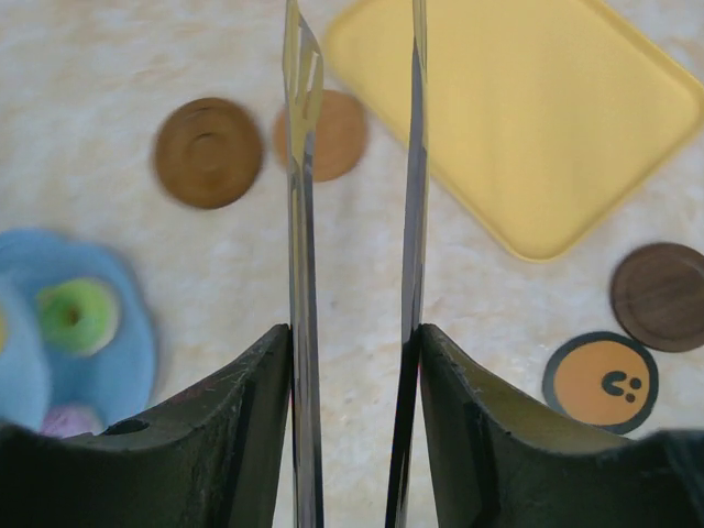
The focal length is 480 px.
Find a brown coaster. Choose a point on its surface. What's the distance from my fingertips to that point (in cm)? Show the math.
Where the fingertips would meet: at (356, 333), depth ≈ 14.9 cm
Brown coaster: at (668, 283), depth ≈ 38.5 cm
Ahead = object depth - fingertip depth = 38.5 - 14.9 = 23.6 cm
Right of the fingertips ≈ 24.8 cm
Down from the fingertips ≈ -0.7 cm
Straight-line distance = √(ahead² + right² + down²) = √(23.6² + 24.8² + (-0.7)²) = 34.2 cm
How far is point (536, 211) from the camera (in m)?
0.409
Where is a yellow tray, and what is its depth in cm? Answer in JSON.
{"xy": [568, 107], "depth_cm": 42.1}
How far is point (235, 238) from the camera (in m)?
0.439
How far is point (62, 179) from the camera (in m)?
0.468
